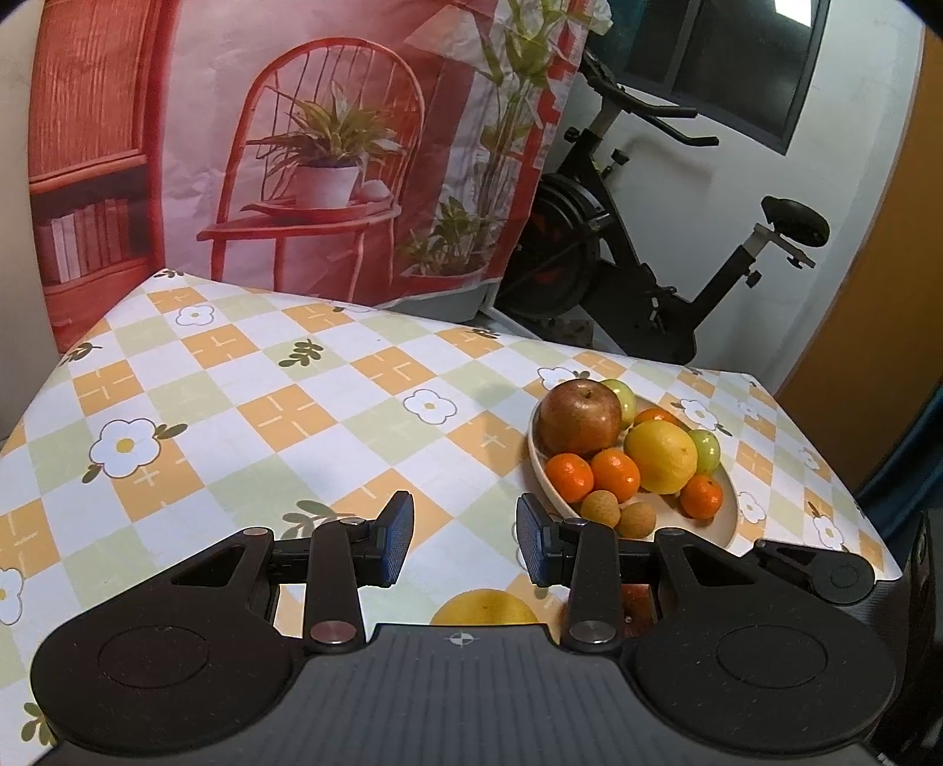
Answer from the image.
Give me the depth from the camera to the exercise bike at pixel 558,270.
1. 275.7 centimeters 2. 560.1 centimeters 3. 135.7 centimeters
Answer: 3
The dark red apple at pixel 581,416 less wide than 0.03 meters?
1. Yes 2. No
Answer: 2
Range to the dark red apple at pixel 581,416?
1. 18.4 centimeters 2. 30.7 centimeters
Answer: 2
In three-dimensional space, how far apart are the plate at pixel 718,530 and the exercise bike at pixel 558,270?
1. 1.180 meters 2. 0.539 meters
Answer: 1
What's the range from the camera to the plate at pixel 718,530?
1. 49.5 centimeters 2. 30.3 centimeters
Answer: 2
